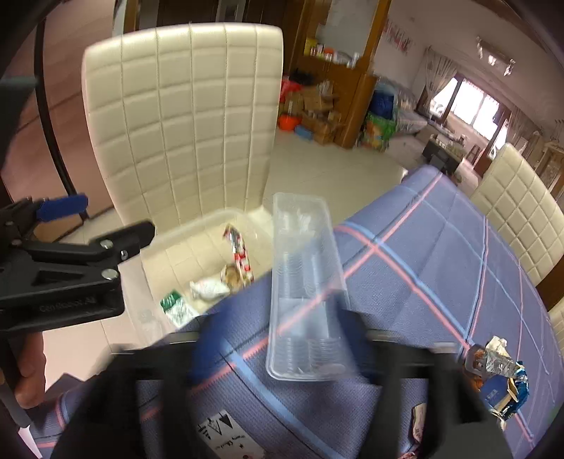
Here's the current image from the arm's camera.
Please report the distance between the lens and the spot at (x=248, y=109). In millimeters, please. 387
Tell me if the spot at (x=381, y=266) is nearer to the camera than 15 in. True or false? true
